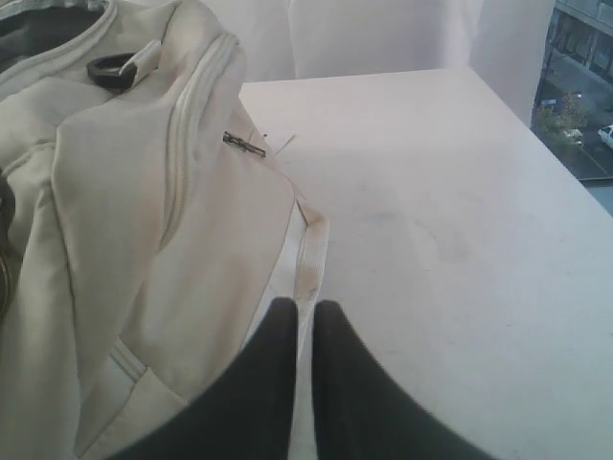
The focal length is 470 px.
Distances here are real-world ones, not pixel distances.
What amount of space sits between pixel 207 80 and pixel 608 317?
10.98 inches

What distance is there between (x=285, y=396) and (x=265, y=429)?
1.3cm

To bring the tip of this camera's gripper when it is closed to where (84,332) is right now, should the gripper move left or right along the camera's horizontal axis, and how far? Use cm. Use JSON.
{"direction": "left", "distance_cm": 7.8}

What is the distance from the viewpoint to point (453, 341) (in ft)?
0.959

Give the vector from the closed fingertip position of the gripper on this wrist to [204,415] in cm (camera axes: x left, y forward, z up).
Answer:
(1.4, -5.2, 0.3)

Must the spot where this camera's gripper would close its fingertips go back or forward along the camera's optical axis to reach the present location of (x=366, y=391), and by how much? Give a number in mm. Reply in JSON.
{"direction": "back", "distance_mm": 43}

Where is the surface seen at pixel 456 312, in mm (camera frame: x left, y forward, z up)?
(-99, 310, -67)

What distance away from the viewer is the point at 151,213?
181 millimetres

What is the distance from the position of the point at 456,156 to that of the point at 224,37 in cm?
27.0

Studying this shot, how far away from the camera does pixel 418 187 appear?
0.430 meters

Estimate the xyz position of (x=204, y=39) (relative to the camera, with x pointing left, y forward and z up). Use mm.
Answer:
(59, 279, 100)

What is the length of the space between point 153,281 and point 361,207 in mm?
219

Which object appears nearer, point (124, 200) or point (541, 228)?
point (124, 200)

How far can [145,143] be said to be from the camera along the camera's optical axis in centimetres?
18.9

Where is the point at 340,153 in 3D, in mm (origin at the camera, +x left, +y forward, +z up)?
(-36, 490, 59)

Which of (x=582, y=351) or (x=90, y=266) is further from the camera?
(x=582, y=351)

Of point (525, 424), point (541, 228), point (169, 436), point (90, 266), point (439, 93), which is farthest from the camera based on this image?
point (439, 93)

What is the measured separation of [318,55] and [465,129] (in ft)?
0.942

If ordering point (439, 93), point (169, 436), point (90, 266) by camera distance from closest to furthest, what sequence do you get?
point (169, 436), point (90, 266), point (439, 93)

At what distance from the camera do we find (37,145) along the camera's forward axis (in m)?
0.170

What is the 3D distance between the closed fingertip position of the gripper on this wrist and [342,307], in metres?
0.206

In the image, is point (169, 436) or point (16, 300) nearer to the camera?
point (169, 436)

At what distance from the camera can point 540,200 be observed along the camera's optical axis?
15.66 inches

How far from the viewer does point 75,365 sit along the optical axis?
16.9cm

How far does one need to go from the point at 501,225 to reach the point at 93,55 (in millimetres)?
313

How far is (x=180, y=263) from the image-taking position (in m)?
0.254

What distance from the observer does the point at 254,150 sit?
388 mm
